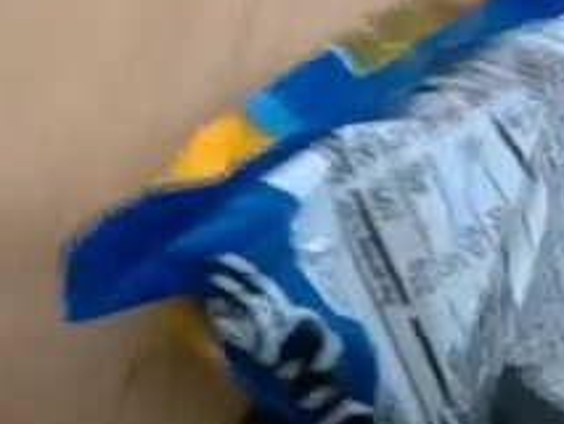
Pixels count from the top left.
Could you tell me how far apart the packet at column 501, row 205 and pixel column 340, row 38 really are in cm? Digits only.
3.2
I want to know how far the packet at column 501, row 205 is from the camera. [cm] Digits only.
10.3
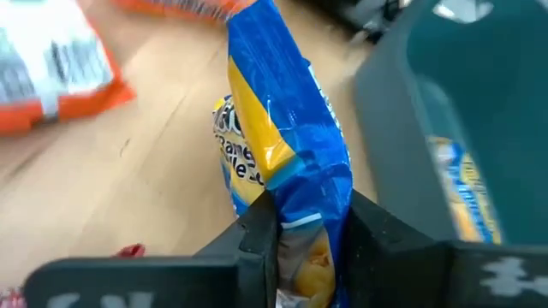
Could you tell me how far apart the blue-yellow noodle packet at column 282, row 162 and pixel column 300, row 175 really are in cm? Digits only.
0.7
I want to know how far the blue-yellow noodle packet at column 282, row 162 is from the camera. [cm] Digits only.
8.2
